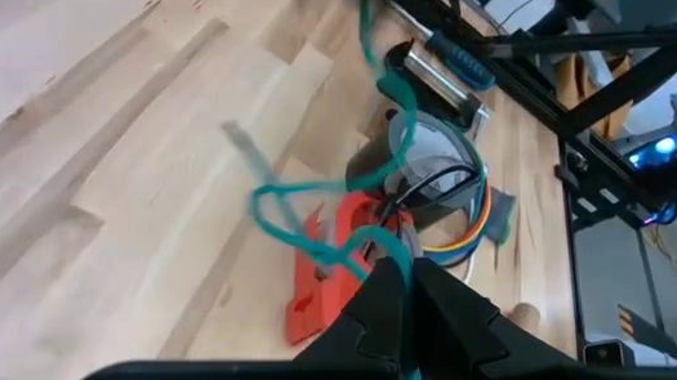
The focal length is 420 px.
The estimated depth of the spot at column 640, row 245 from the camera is 248.2 cm.
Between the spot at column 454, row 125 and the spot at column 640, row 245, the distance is 263.5 cm.
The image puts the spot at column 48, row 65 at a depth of 31.7 cm.
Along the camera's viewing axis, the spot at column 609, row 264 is 216.2 cm out.
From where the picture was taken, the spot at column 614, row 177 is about 75.3 cm away.
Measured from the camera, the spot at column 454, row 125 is 54.4 cm away.
